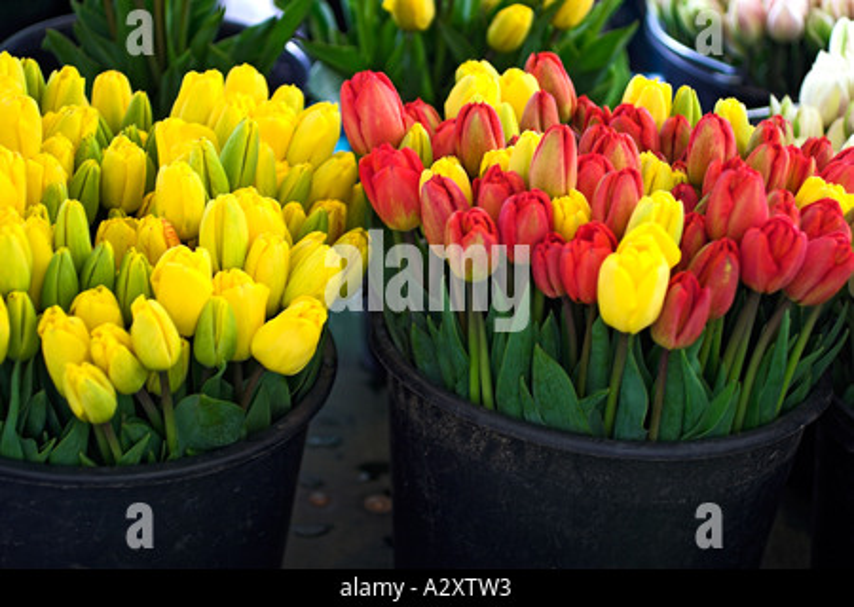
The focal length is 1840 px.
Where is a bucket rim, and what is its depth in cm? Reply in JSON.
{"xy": [591, 442], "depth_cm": 125.8}
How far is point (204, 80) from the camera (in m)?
1.41
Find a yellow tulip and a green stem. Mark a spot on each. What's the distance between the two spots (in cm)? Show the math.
Yellow tulip: pixel (632, 289), depth ≈ 117.6 cm
Green stem: pixel (758, 361), depth ≈ 127.1 cm
Difference in the image plane ≈ 10.9 cm
Depth difference = 127.1 − 117.6 = 9.5 cm
Total distance = √(difference in the image plane² + depth difference²) = √(10.9² + 9.5²) = 14.5 cm
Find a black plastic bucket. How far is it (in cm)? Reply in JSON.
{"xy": [574, 488], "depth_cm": 129.4}
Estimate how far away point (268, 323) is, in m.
1.24
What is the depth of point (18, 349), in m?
1.22
